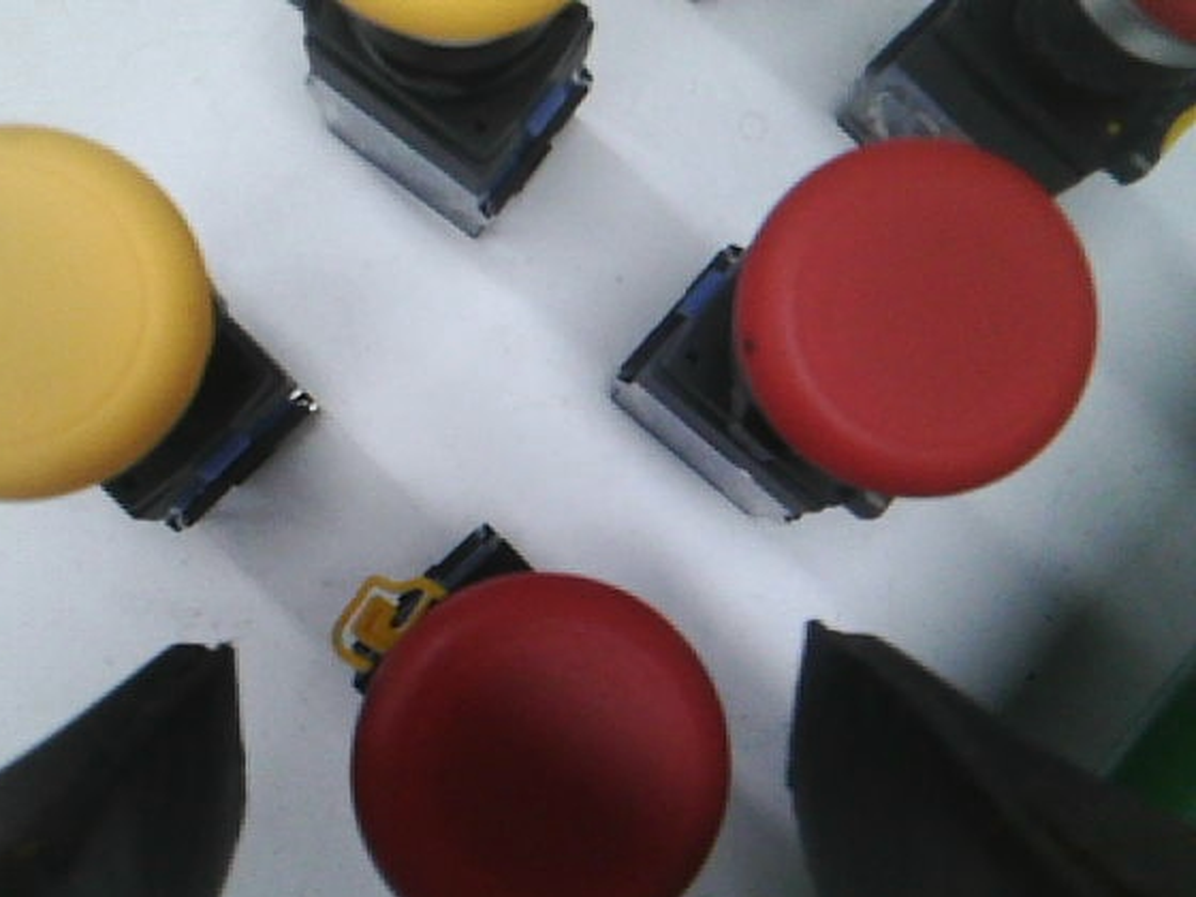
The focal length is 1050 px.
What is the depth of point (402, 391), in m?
0.184
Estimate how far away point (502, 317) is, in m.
0.186
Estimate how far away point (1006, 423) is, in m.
0.112
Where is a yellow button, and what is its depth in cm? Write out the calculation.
Location: (22, 297)
Edges: (21, 127), (21, 496)
Size in the image = 496 - 127 = 369 px
Real size ≈ 3.7 cm
Distance = focal length * real size / size in the image = 1050 * 3.7 / 369 = 10.5 cm
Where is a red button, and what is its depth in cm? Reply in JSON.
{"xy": [543, 759], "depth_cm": 10.5}
